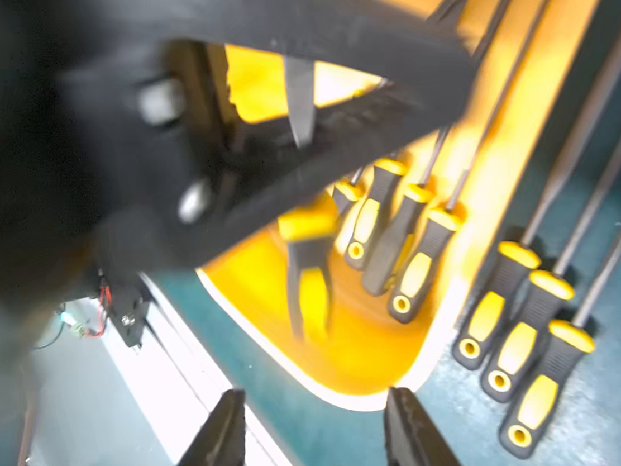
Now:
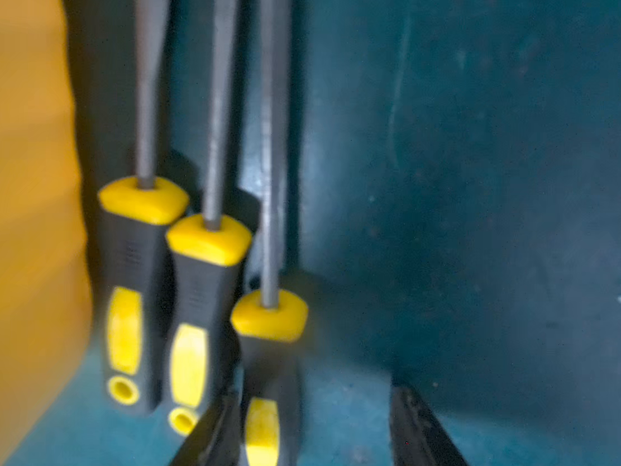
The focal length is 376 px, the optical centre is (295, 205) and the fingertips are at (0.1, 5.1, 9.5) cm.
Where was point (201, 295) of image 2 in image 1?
[540, 310]
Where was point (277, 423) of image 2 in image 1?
[553, 395]
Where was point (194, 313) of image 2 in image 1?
[532, 319]
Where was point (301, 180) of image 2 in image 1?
[613, 270]
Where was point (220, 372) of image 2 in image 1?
[534, 356]
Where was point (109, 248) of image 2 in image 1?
[494, 272]
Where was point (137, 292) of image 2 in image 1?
[502, 298]
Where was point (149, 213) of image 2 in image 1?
[519, 265]
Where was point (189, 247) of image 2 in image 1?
[542, 283]
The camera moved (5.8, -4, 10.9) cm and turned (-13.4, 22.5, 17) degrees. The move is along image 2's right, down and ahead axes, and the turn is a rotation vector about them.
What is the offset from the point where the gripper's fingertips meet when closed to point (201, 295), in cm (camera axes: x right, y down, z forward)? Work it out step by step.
Match in image 1: (540, 310)
Lens distortion: small
Without the rotation = (540, 310) rotated by (13.4, -22.5, -17) degrees = (368, 168)
Disparity in x = 368 − 201 = 167 px
Pixels from centre = 368 − 295 = 73 px
Depth = (focal length × move right − pixels from centre × move ahead) / disparity = (376 × 5.8 − 73 × 10.9) / 167 = (2180.8 − 795.7) / 167 = 1385.1 / 167 = 8.3 cm
Right of the camera ≈ -2.1 cm
Down from the camera ≈ 1.8 cm
From the fingertips = (right, down, depth) − fingertips = (-2.1, 1.8, 8.3) − (0.1, 5.1, 9.5) = (-2.2, -3.3, -1.2) cm
Between the fingers? no
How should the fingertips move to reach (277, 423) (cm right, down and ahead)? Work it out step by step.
Match in image 1: (553, 395)
Lens distortion: small
Without the rotation = (553, 395) rotated by (13.4, -22.5, -17) degrees = (389, 229)
Disparity in y = 229 − 423 = -194 px
Pixels from centre = 229 − 205 = 24 px
Depth = (focal length × move down − pixels from centre × move ahead) / disparity = (376 × (-4) − 24 × 10.9) / (-194) = (-1504 − 261.6) / (-194) = -1765.6 / (-194) = 9.1 cm
Right of the camera ≈ -0.5 cm
Down from the camera ≈ 4.9 cm
From the fingertips = (right, down, depth) − fingertips = (-0.5, 4.9, 9.1) − (0.1, 5.1, 9.5) = (-0.6, -0.2, -0.4) cm
Between the fingers? yes
